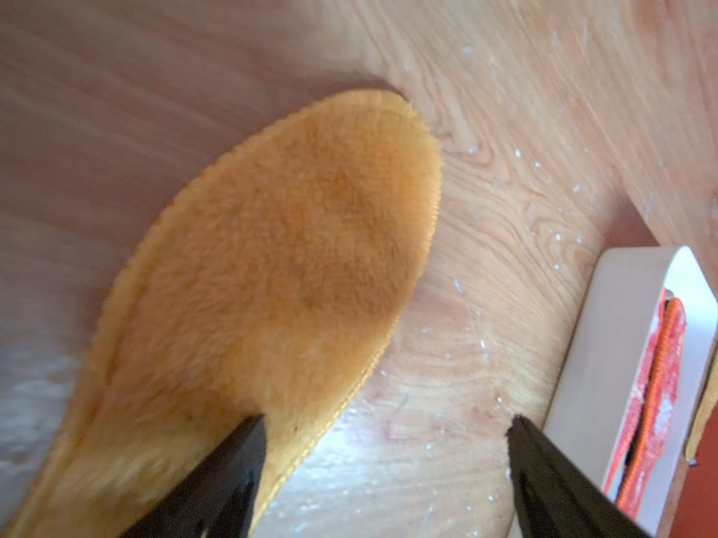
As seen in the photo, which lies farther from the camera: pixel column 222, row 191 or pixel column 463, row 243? pixel column 463, row 243
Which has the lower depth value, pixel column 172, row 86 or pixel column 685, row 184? pixel column 172, row 86
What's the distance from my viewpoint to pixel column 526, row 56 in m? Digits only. 0.135
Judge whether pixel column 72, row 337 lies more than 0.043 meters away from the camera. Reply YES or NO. YES
